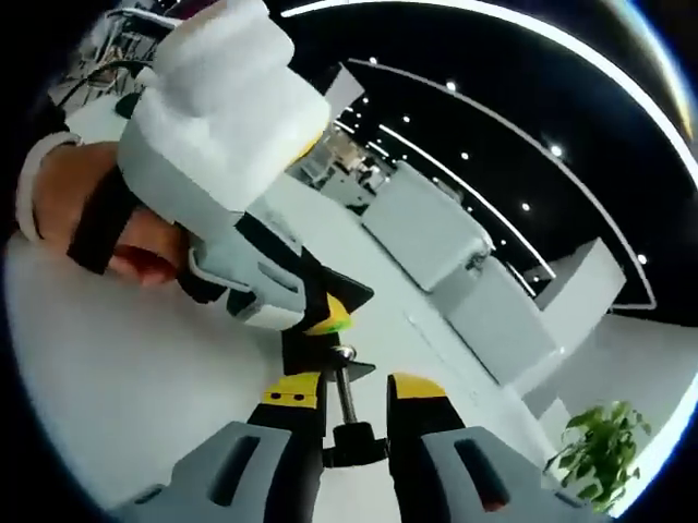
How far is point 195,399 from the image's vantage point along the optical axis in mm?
77

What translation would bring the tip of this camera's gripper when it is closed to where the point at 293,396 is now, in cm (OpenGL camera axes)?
(-3.8, 0.1, 4.8)

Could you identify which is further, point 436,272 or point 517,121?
point 517,121

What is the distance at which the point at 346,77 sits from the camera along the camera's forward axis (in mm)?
3246

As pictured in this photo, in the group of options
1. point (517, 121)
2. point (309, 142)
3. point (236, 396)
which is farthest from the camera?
point (517, 121)

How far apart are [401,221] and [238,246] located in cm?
70.3

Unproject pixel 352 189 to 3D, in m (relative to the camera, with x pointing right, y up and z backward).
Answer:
(-0.081, 0.913, -2.732)

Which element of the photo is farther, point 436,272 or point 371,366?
point 436,272

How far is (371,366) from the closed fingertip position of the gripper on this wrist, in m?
0.010

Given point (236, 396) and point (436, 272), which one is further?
point (436, 272)

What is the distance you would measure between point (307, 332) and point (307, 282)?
3.3 centimetres

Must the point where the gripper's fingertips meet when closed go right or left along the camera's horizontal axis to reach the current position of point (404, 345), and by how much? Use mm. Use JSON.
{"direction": "right", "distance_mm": 53}

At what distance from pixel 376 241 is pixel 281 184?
0.425 m

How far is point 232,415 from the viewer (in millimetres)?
86

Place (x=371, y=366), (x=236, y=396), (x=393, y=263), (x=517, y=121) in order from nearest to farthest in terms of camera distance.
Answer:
(x=236, y=396) < (x=371, y=366) < (x=393, y=263) < (x=517, y=121)

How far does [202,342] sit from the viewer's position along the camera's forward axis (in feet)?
0.348

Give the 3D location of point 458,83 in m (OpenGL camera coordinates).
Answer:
(1.316, 2.391, -2.140)

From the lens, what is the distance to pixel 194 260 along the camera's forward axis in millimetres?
66

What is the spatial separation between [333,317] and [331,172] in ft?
9.765

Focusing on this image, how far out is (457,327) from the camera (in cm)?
66.1

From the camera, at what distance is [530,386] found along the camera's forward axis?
193.7cm

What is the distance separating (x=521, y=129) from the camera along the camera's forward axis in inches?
76.09

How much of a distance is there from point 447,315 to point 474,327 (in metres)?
0.100

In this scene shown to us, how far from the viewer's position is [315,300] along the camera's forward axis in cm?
12.8

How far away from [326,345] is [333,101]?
14.609 feet

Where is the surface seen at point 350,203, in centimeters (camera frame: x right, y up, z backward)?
(-10.6, 72.6, -272.2)

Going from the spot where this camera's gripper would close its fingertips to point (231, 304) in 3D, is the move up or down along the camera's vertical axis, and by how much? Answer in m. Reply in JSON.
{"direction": "up", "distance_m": 0.036}
